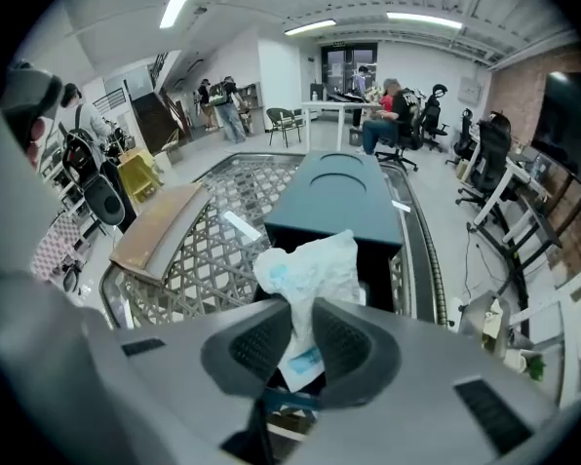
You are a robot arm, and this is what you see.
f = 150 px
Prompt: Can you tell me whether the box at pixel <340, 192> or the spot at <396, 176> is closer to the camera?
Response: the box at pixel <340, 192>

